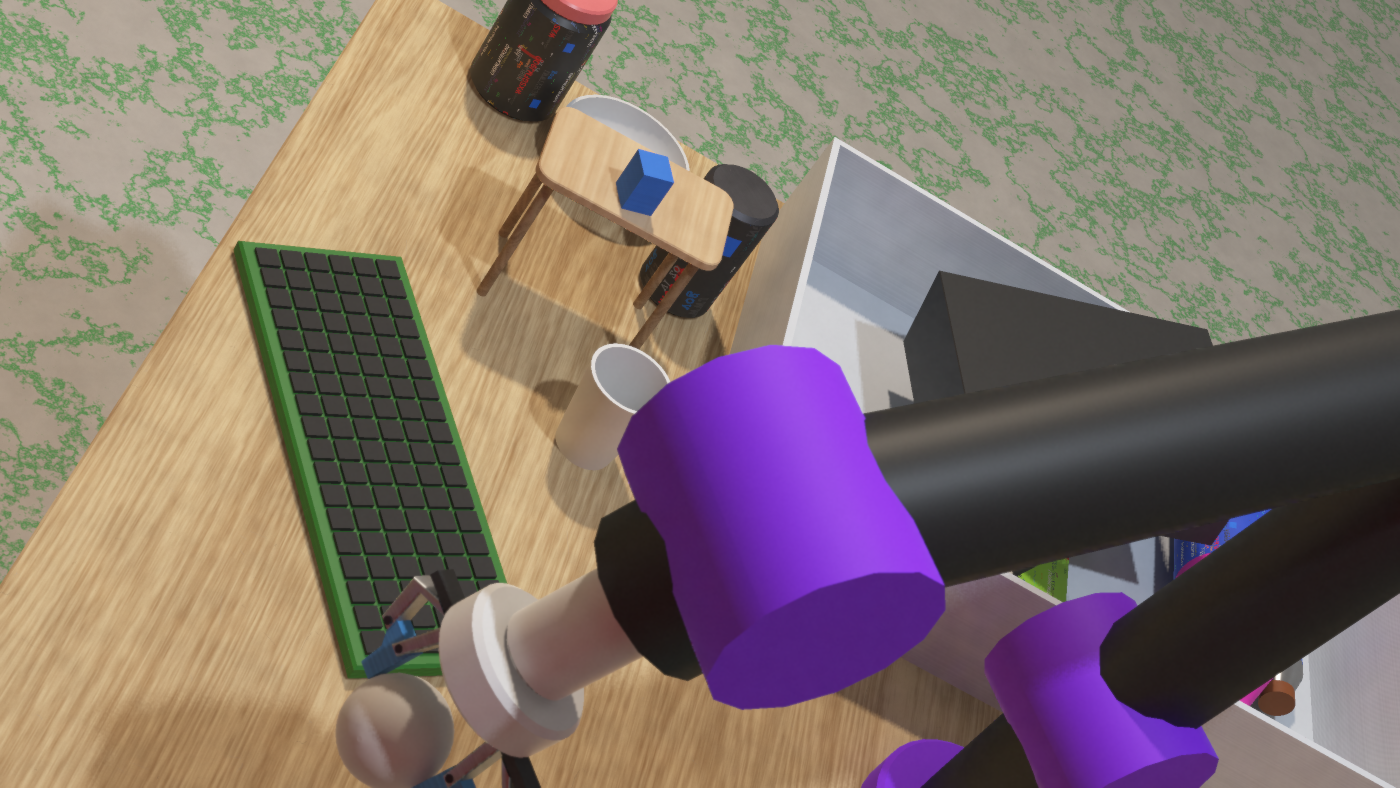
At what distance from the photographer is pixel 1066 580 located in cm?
163.2

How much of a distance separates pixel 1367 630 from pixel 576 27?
842mm

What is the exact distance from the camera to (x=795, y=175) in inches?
131.55

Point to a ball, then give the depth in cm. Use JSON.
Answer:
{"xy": [394, 731], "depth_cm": 95.4}

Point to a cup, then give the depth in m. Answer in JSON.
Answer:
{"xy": [595, 407], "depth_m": 1.452}

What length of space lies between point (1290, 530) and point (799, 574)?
492mm

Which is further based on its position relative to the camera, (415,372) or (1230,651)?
(415,372)

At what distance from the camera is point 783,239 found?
1.71 metres

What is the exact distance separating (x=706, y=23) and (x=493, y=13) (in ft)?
1.48

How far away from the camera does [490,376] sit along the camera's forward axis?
1.51 m

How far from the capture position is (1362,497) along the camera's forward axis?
46.15 inches

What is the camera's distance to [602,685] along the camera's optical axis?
1375 mm

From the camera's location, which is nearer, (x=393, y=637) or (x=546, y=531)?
(x=393, y=637)

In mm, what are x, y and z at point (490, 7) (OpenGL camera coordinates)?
(-332, 612, -3213)

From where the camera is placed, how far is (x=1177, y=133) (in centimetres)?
413.2

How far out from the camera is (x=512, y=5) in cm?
167.1

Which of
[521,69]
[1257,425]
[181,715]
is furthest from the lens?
[521,69]

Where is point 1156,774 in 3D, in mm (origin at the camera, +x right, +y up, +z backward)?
(283, -236, -1260)

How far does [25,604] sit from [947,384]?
73.1 cm
